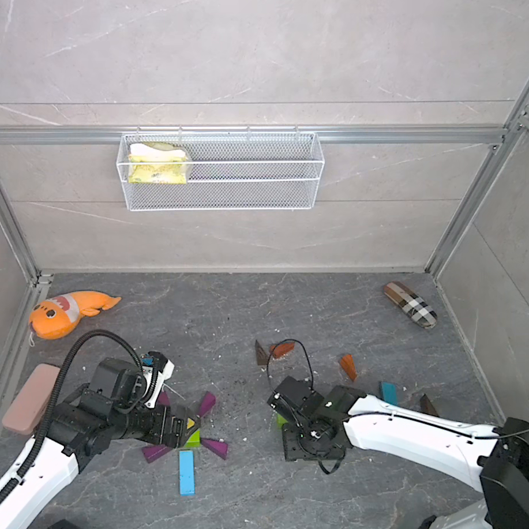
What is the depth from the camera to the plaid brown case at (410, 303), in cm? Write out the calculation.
Actual size: about 16.3 cm
Edges: (386, 283), (435, 323)
Size in the image = sqrt((435 - 386)^2 + (323 - 283)^2) = 63 px
Focal length: about 420 px
Distance from the camera = focal length * actual size / size in the image = 420 * 16.3 / 63 = 108.7 cm
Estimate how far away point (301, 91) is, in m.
0.873
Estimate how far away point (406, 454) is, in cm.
53.8
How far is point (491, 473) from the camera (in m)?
0.436
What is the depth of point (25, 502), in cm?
46.9
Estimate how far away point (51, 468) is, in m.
0.500
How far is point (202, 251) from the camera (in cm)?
122.2
